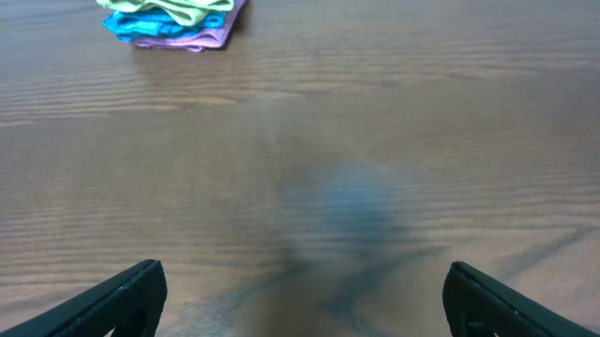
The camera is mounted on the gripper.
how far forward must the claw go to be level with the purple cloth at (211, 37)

0.325 metres

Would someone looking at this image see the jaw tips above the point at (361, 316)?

Yes

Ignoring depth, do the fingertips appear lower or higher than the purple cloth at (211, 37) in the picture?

Lower

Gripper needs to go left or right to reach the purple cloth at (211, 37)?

Left

